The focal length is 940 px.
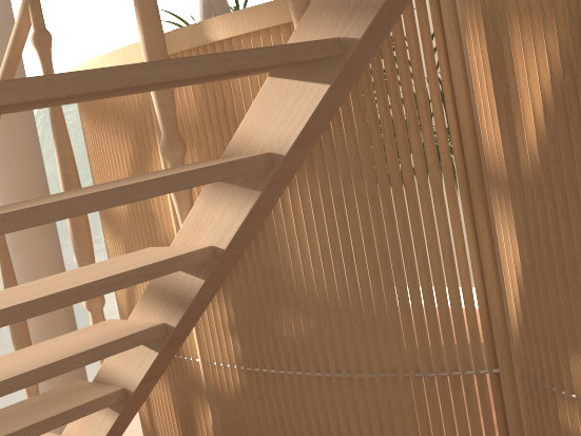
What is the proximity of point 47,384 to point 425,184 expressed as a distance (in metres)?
1.75

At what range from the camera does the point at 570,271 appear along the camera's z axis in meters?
1.57

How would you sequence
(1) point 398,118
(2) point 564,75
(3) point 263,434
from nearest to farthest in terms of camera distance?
(2) point 564,75, (1) point 398,118, (3) point 263,434

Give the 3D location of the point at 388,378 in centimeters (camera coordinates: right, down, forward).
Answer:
(20, 32, 191)

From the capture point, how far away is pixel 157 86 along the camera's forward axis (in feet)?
4.47

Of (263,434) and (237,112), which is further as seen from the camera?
(263,434)

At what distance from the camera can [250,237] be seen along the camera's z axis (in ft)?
6.14

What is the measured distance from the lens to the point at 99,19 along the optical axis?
5.34 meters

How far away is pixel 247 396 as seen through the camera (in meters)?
2.16

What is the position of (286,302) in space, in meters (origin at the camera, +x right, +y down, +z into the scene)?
(-0.01, 0.18, 2.02)

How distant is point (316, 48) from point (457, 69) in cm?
37

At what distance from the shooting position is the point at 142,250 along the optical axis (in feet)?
6.49

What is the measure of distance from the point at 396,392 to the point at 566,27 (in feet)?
2.63

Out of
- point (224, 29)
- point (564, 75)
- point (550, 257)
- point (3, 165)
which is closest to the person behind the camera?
point (564, 75)

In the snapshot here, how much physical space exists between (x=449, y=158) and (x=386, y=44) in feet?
0.81

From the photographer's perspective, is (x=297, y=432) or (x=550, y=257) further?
(x=297, y=432)

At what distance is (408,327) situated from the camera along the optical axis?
188 cm

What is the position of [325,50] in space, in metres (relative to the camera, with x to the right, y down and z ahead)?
(0.05, -0.27, 1.51)

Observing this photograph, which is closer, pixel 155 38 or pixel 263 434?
pixel 155 38

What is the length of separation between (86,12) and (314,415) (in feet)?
12.6

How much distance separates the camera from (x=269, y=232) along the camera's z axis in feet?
6.56

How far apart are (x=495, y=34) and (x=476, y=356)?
619 mm

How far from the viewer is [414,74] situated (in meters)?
1.79
